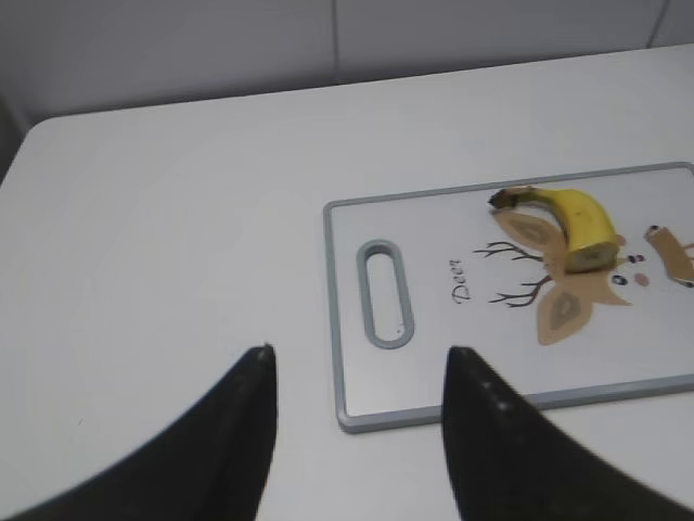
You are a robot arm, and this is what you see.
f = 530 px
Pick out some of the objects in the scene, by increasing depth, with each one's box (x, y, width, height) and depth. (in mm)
- white cutting board: [325, 163, 369, 269], 403 mm
- yellow banana: [489, 187, 130, 87], 429 mm

